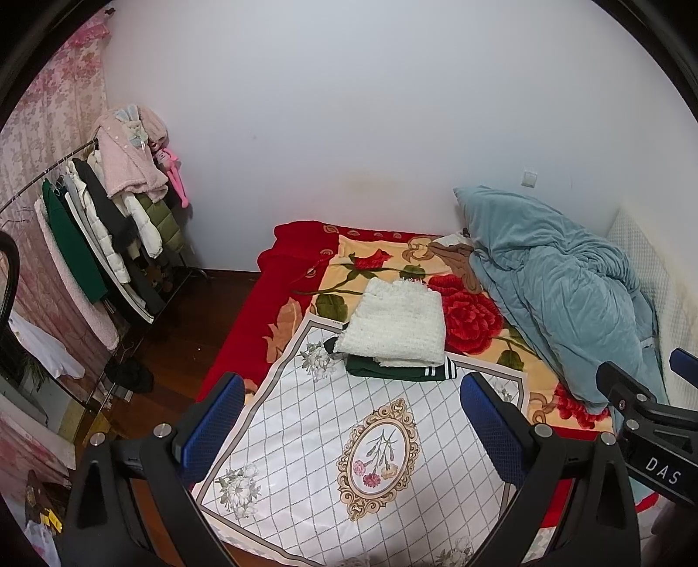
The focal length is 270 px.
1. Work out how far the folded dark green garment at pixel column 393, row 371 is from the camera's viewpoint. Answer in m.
0.711 m.
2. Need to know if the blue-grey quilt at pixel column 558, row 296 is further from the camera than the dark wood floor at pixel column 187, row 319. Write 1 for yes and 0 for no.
0
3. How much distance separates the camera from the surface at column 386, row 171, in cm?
107.8 cm.
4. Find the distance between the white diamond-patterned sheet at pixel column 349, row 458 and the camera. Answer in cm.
55.4 cm.
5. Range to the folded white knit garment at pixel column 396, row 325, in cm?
69.5 cm.
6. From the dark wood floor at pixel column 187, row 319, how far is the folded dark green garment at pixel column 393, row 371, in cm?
130.9 cm.
